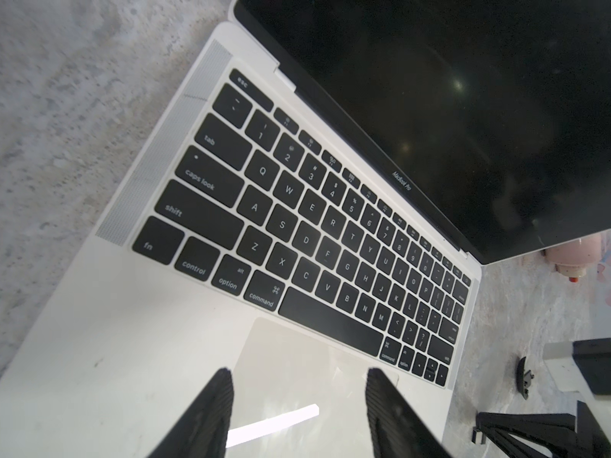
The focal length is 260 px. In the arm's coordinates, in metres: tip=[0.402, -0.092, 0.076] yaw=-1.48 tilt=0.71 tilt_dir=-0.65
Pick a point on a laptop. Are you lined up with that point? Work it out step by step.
Laptop: pixel (371, 151)
Spot straight below the gripper: (251, 333)
Error right in the picture: about 0.086 m
Error up in the picture: about 0.107 m
Picture right, in the arm's axes = (cos(yaw), sin(yaw)) = (cos(-1.48), sin(-1.48)) = (0.091, -0.996)
Picture up, in the arm's axes = (-sin(yaw), cos(yaw)) = (0.996, 0.091)
Move = error right * picture right + error up * picture up = 0.086 * (0.091, -0.996) + 0.107 * (0.996, 0.091) = (0.114, -0.076) m
Goal = tip + move = (0.402, -0.092) + (0.114, -0.076) = (0.516, -0.168) m
Length of the move = sqrt(0.114^2 + (-0.076)^2) = 0.137 m
Lined up (within 0.02 m)? 0.137 >= 0.02, so no
